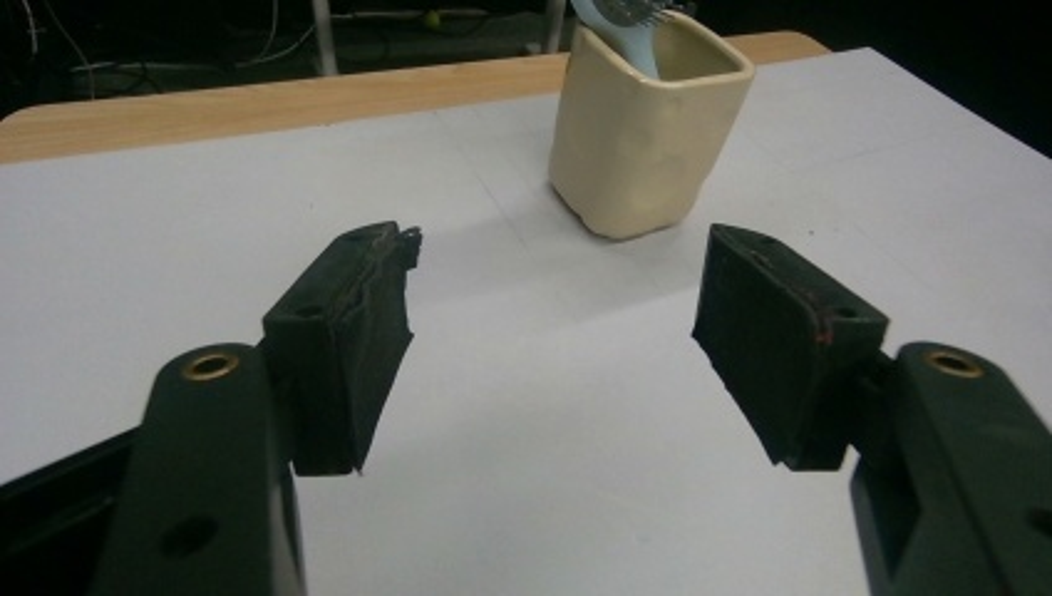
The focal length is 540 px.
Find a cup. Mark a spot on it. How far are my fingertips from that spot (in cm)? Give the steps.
Where the fingertips would meet: pixel (550, 275), depth ≈ 10.8 cm
Cup: pixel (641, 125), depth ≈ 27.3 cm
Ahead = object depth - fingertip depth = 27.3 - 10.8 = 16.5 cm
Right of the fingertips ≈ 5.3 cm
Down from the fingertips ≈ -8.3 cm
Distance = sqrt(ahead^2 + right^2 + down^2) = sqrt(16.5^2 + 5.3^2 + (-8.3)^2) = 19.2 cm
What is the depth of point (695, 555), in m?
0.224
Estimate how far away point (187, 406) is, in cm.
6.5
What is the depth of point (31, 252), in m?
0.277
